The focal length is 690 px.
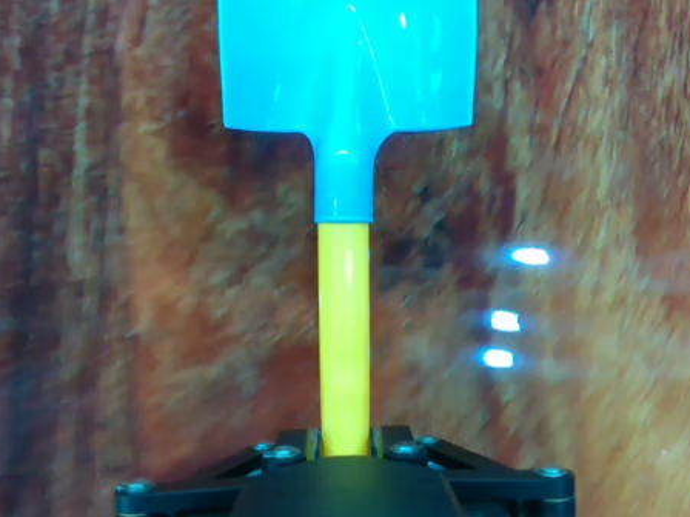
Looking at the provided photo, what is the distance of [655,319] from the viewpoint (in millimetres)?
362

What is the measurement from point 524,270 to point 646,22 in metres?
0.140

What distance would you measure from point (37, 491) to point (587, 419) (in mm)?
280

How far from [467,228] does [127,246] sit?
170mm

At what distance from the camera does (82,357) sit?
1.125 feet

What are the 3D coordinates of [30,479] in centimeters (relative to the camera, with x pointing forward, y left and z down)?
(34.5, 15.5, 10.9)

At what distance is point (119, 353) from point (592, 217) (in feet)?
0.813

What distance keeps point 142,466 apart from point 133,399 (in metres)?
0.034

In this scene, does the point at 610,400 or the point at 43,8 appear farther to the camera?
the point at 610,400

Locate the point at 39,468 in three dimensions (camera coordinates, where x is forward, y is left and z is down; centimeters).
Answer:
(34.5, 15.1, 10.4)

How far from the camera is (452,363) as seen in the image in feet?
1.165

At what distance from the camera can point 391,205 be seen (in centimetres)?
35.0

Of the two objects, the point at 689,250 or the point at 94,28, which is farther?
the point at 689,250

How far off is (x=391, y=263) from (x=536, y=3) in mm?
149

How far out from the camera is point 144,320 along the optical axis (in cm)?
34.4

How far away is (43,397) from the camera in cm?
34.3

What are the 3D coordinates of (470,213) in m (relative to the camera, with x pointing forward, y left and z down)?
(0.353, -0.064, -0.023)

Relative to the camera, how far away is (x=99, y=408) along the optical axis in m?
0.345

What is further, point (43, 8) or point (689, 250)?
point (689, 250)

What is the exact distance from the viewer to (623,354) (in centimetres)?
36.1

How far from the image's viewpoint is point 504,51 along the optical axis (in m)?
0.351
